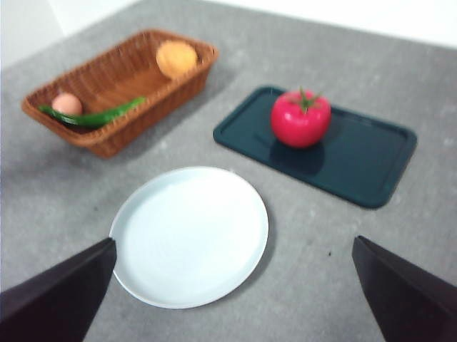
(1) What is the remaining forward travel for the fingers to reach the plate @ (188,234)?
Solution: Roughly 226 mm.
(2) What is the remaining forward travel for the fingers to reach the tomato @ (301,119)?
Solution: Roughly 311 mm.
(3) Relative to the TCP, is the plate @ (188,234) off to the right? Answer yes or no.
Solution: No.
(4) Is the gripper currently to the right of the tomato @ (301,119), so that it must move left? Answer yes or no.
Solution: No.
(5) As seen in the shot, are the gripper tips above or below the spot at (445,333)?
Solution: Above.
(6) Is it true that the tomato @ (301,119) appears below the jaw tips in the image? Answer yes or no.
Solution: No.
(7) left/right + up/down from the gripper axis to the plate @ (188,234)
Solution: Left: 55 mm, down: 139 mm.
